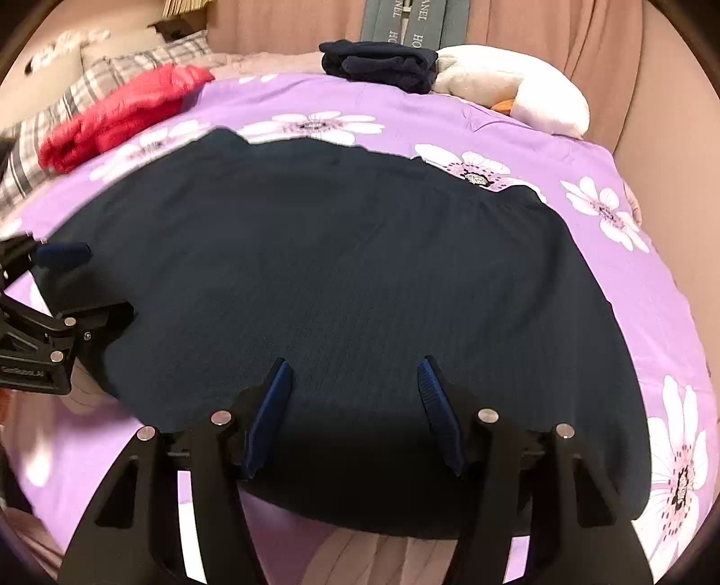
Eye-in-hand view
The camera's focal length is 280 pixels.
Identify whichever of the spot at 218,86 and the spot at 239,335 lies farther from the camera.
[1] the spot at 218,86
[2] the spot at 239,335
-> 1
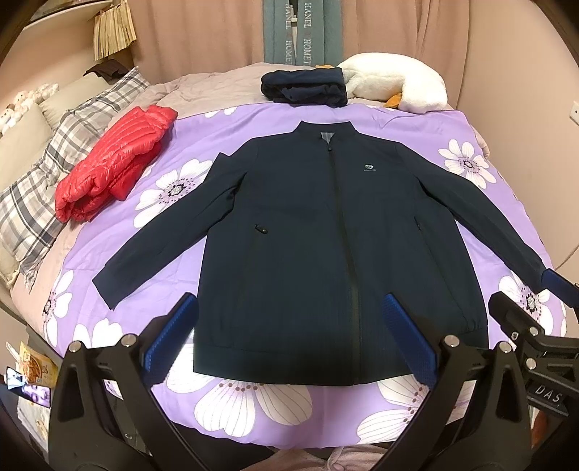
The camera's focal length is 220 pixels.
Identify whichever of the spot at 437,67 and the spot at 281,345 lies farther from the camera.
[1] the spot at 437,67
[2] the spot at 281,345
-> 1
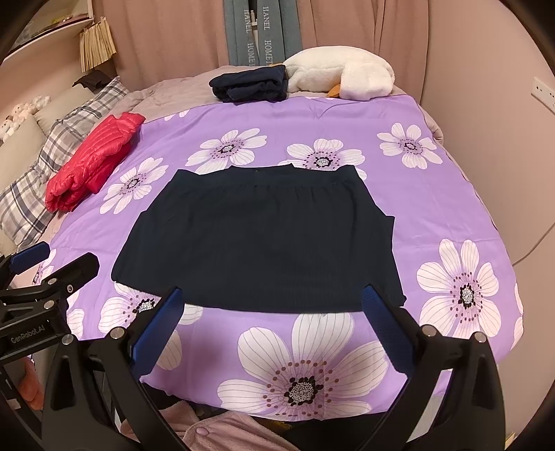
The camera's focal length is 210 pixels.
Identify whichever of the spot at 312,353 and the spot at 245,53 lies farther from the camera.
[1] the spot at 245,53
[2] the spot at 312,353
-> 1
